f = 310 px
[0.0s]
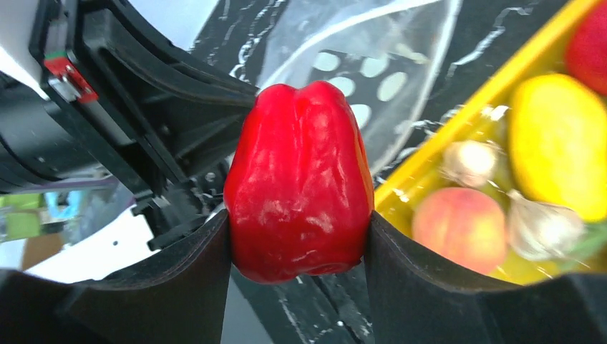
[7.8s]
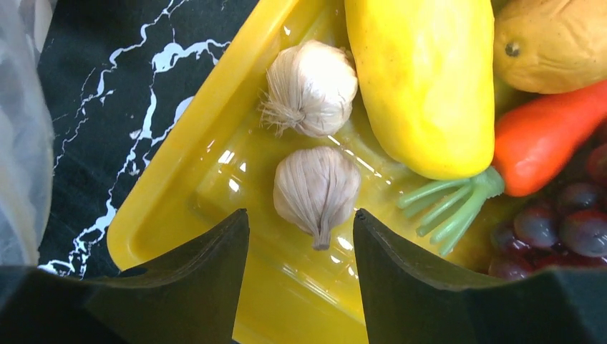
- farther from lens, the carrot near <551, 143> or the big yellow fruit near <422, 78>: The carrot
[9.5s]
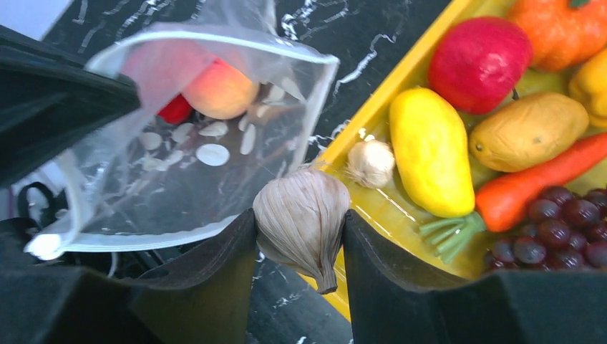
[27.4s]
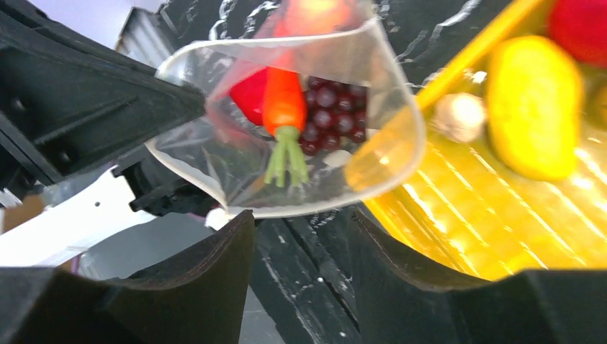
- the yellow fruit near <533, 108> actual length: 11.1 cm
